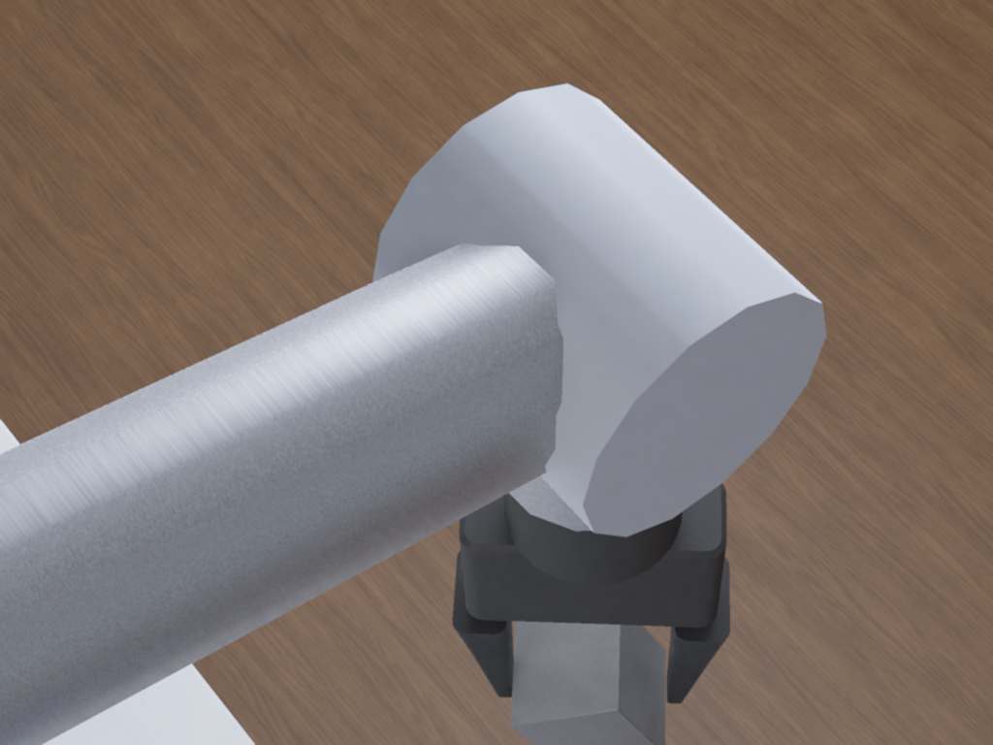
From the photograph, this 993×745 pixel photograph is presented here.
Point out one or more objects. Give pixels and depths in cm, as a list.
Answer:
- cube (588,684): 78.1 cm

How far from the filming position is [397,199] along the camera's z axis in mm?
2288

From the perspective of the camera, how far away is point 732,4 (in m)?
2.454

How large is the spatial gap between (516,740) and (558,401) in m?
1.409

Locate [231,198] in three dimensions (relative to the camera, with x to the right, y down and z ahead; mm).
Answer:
(-294, -193, 2292)

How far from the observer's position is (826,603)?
199.3 cm

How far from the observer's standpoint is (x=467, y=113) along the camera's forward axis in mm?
2360

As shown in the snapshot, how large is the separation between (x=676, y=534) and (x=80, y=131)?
70.31 inches

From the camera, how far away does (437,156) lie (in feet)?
1.884

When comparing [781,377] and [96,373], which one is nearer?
[781,377]

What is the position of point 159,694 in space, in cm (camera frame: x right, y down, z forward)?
(-17.4, 16.6, 107.0)

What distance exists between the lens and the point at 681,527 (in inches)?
26.97

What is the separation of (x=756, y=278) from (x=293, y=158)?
1813 mm

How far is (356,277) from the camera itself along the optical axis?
87.64 inches

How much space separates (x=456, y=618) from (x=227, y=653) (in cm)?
126.9

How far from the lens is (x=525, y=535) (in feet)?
2.180

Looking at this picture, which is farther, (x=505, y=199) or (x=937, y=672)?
(x=937, y=672)

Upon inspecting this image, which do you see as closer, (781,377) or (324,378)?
(324,378)
